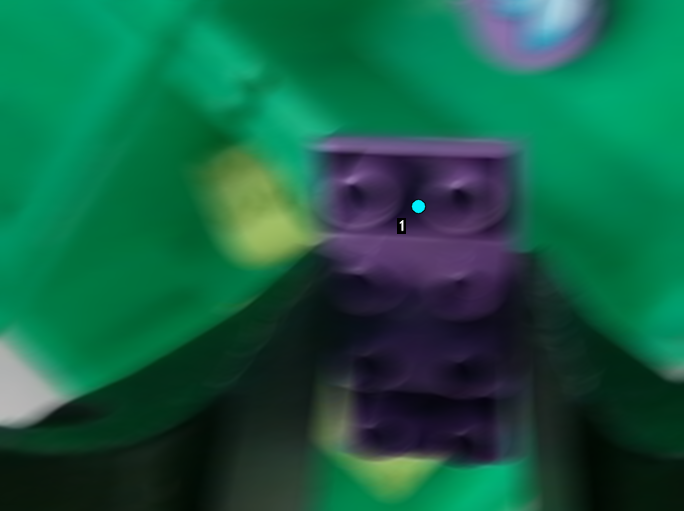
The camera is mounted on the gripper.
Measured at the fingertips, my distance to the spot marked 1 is 1.6 centimetres.
